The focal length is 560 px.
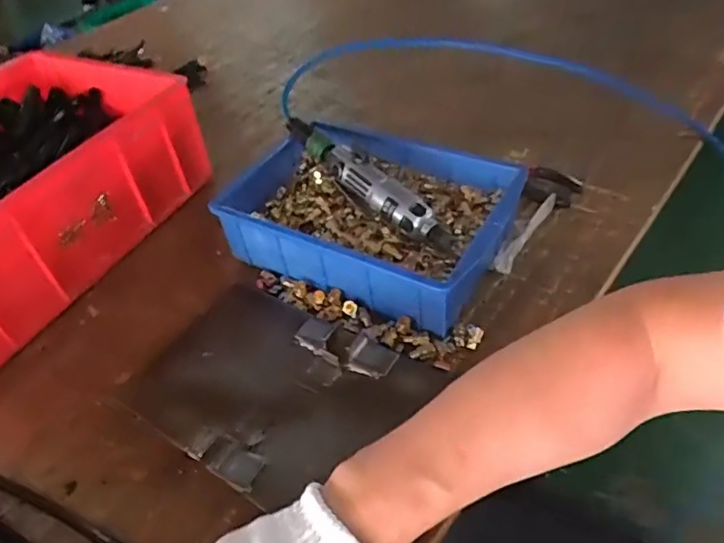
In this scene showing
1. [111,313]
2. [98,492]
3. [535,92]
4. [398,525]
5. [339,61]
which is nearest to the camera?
[398,525]

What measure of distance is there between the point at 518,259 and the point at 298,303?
0.784 ft

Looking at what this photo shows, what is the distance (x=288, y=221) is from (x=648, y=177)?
0.52m

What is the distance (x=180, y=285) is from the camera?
0.65 meters

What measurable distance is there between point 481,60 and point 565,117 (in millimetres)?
147

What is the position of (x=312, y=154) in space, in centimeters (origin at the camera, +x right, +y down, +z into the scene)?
(-5.9, -14.1, 67.9)

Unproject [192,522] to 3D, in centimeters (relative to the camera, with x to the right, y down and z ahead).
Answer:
(-13.4, 19.9, 45.0)

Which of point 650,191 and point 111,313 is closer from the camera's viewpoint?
point 111,313

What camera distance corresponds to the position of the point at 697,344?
34.1cm

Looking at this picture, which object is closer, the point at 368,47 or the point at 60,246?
the point at 60,246

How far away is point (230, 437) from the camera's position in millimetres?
472

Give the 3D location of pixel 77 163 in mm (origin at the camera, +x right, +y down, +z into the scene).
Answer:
(-302, -115, 599)

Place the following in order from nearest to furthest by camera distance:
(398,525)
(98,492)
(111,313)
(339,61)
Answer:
(398,525), (98,492), (111,313), (339,61)

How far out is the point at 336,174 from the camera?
2.067ft

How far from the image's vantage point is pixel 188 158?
74.3cm

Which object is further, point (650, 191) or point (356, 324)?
point (650, 191)

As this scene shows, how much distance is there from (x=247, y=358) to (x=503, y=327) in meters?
0.25

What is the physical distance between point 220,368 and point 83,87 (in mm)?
491

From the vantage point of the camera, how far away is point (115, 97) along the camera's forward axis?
2.490ft

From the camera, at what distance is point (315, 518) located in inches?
13.80

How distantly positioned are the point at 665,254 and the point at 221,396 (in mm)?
1178

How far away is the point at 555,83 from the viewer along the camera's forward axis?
732mm

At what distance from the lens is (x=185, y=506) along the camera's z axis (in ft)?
1.51
